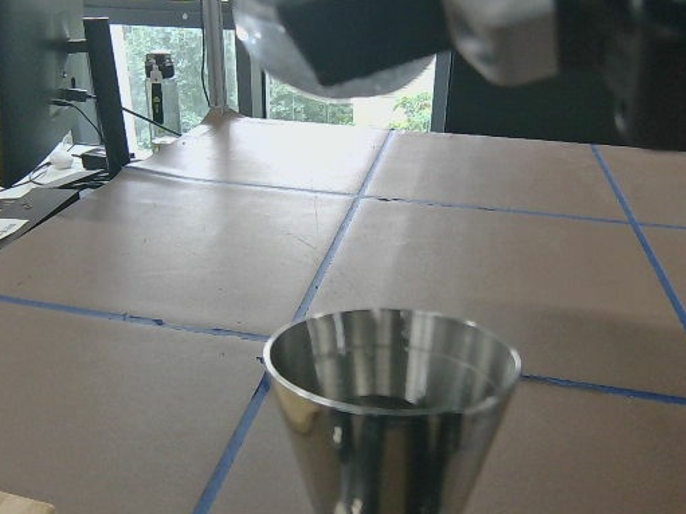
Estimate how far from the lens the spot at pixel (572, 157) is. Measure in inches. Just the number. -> 46
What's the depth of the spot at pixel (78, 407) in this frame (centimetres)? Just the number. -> 52
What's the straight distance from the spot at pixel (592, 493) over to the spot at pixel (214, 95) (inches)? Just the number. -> 44
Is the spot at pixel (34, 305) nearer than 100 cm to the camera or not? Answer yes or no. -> Yes
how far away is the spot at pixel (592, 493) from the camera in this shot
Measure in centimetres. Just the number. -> 46
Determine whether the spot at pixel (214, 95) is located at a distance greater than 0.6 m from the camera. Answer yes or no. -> Yes
